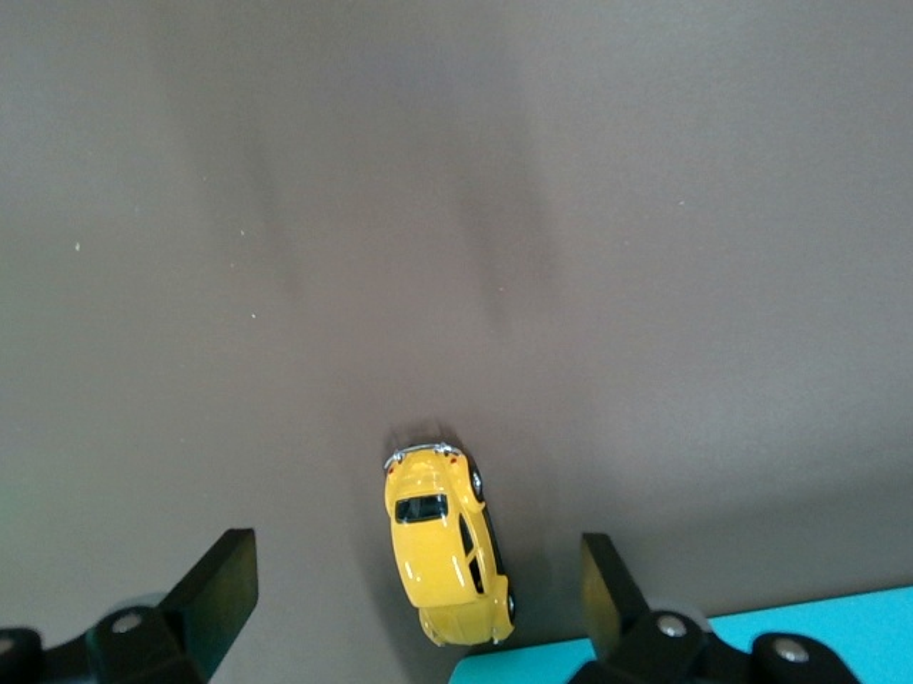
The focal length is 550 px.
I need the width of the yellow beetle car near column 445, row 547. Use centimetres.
roughly 4.9 cm
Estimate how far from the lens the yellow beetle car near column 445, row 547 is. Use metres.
roughly 0.253 m
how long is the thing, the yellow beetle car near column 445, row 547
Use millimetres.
roughly 101 mm
